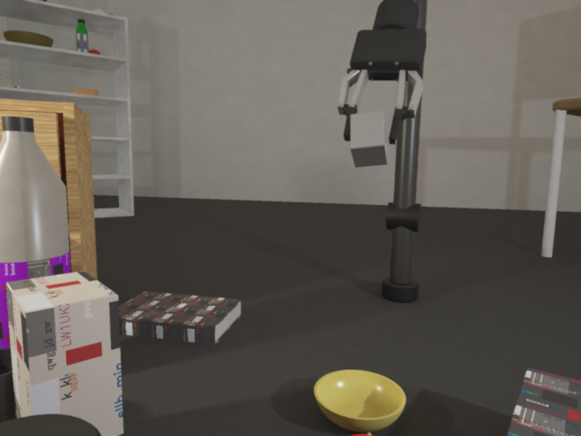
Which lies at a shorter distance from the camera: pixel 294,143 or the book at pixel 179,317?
book at pixel 179,317
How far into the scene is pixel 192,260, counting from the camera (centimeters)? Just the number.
112.3
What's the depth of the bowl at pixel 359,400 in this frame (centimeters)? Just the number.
46.1
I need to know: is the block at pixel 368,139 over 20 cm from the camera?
yes
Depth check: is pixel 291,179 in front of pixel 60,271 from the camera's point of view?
no
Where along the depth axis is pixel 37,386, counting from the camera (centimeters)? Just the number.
29.2
